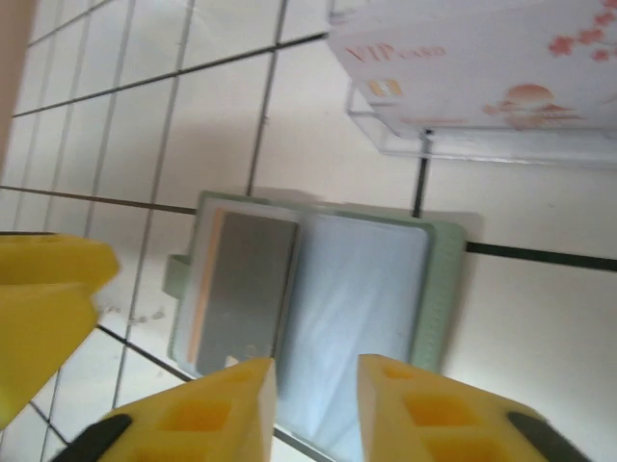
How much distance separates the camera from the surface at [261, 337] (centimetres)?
17.9 cm.
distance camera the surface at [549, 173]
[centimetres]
12.7 cm.
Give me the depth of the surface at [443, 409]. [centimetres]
7.0 cm.
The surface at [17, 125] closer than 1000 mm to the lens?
Yes.
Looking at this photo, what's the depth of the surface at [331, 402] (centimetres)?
16.4 cm.
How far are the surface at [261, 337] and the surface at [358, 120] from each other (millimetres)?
111 mm.
